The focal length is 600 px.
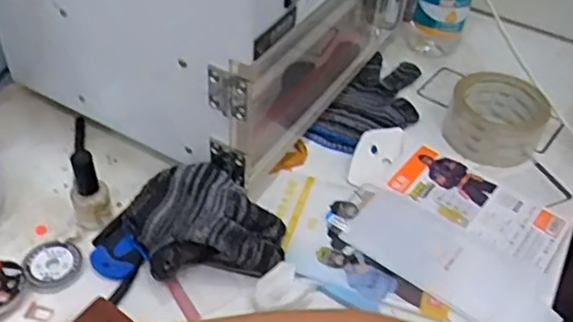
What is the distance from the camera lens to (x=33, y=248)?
510 mm

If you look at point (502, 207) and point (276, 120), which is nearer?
point (502, 207)

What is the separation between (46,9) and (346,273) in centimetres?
35.0

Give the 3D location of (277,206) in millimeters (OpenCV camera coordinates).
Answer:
(-8, 42, 553)

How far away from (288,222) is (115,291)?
16.1 centimetres

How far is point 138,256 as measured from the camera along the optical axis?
1.655 feet

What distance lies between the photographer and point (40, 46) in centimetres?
56.5

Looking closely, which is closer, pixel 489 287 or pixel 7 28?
pixel 489 287

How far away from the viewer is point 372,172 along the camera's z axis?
60.5cm

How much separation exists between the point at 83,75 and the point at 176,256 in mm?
210

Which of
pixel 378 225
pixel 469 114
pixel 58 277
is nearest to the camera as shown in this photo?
pixel 58 277

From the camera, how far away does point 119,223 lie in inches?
20.55

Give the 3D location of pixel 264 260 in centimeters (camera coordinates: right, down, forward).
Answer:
(-1.8, 8.3, 49.6)

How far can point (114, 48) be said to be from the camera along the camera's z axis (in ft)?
1.69

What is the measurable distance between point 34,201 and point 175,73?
19.4 centimetres

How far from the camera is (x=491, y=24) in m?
0.69

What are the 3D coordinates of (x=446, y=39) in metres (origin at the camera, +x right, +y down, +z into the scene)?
(0.207, -0.157, 0.770)

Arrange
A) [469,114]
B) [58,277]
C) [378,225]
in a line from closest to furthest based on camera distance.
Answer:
[58,277] → [378,225] → [469,114]

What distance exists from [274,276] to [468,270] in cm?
17.1

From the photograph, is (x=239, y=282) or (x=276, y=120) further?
(x=276, y=120)

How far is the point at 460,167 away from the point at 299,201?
0.17 metres

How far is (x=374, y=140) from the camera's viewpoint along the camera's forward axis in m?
0.62

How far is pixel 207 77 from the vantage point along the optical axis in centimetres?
47.0
